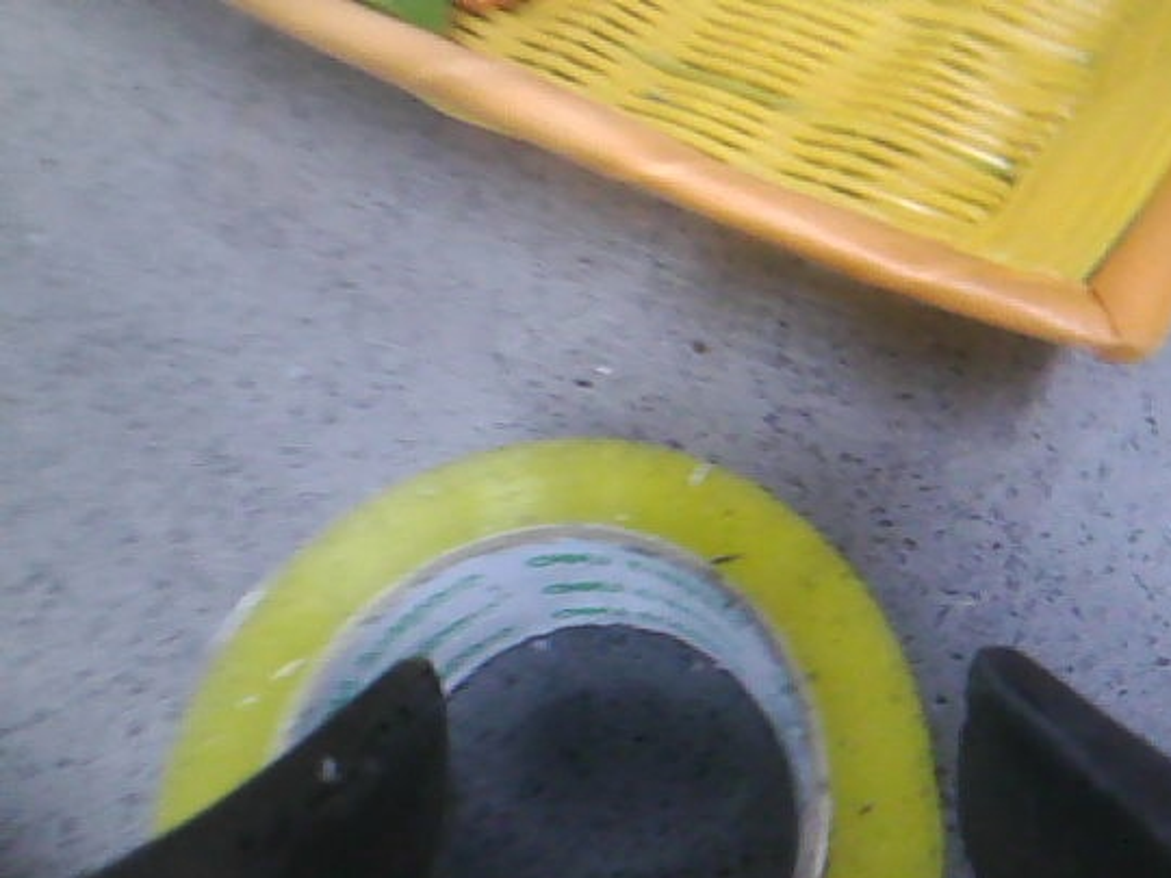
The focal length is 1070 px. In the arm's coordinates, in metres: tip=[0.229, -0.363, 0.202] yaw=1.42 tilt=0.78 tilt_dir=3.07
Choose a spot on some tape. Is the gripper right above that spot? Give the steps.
Tape: at (508, 547)
Where the gripper would land: (710, 849)
Gap right in the picture ~ -0.031 m
Gap up in the picture ~ 0.041 m
Picture right, in the arm's axes = (cos(yaw), sin(yaw)) = (cos(1.42), sin(1.42)) = (0.150, 0.989)
Picture up, in the arm's axes = (-sin(yaw), cos(yaw)) = (-0.989, 0.150)
Move = gap right * picture right + gap up * picture up = -0.031 * (0.150, 0.989) + 0.041 * (-0.989, 0.150) = (-0.045, -0.025) m
New position = tip + move = (0.229, -0.363) + (-0.045, -0.025) = (0.184, -0.388) m
Distance to move = sqrt((-0.045)**2 + (-0.025)**2) = 0.051 m
Lined up (within 0.02 m)? 0.051 >= 0.02, so no
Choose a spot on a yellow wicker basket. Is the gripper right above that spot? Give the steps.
Yellow wicker basket: at (1024, 163)
Where the gripper would land: (710, 849)
Gap right in the picture ~ 0.069 m
Gap up in the picture ~ 0.148 m
Picture right, in the arm's axes = (cos(yaw), sin(yaw)) = (cos(1.42), sin(1.42)) = (0.150, 0.989)
Picture up, in the arm's axes = (-sin(yaw), cos(yaw)) = (-0.989, 0.150)
Move = gap right * picture right + gap up * picture up = 0.069 * (0.150, 0.989) + 0.148 * (-0.989, 0.150) = (-0.136, 0.090) m
New position = tip + move = (0.229, -0.363) + (-0.136, 0.090) = (0.093, -0.273) m
Distance to move = sqrt((-0.136)**2 + 0.090**2) = 0.163 m
Lined up (within 0.02 m)? 0.163 >= 0.02, so no
